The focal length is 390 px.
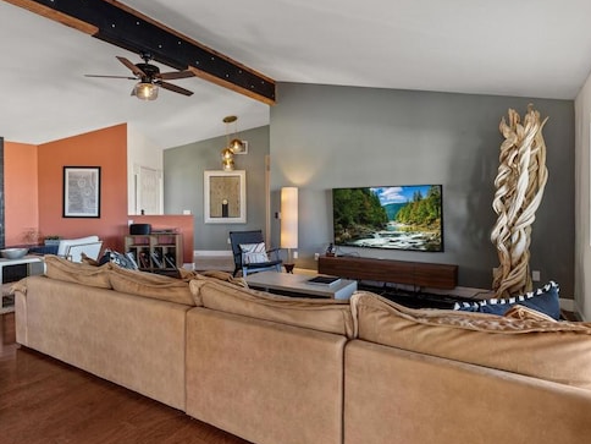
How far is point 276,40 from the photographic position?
382 centimetres

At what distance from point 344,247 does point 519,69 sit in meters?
3.31

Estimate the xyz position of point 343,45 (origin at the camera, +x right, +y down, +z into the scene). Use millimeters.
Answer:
(449, -1672, 3674)

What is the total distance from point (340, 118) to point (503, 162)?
2.48m

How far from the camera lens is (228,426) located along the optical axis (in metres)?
1.98

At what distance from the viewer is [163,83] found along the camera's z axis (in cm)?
388

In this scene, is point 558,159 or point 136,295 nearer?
point 136,295

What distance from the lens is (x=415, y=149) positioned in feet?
17.9

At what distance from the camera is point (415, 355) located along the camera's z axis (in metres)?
1.54

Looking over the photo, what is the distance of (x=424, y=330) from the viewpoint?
5.19ft

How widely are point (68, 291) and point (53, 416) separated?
0.85 m

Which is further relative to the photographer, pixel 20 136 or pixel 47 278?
pixel 20 136

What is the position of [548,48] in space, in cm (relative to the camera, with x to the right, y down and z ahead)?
(183, -126, 294)

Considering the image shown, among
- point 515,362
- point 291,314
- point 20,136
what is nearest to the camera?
point 515,362

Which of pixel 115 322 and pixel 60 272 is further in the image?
pixel 60 272

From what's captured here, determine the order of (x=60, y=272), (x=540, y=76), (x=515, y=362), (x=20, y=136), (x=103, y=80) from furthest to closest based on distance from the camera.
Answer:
(x=20, y=136)
(x=103, y=80)
(x=540, y=76)
(x=60, y=272)
(x=515, y=362)

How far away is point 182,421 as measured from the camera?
2.17m

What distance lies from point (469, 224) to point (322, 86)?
2.97m

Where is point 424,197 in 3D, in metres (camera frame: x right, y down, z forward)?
(1.72, -0.34, 5.37)

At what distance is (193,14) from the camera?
3315 mm

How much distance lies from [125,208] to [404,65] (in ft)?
15.9

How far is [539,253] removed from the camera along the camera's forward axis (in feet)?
15.9

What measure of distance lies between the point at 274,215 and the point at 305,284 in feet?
9.79
